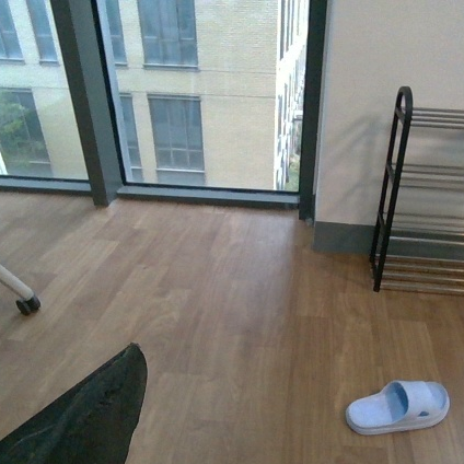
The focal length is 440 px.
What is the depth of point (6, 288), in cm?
117.2
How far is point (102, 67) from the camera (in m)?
1.623
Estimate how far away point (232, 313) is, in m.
1.122
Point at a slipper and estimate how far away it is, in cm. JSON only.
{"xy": [408, 405], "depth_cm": 82.0}
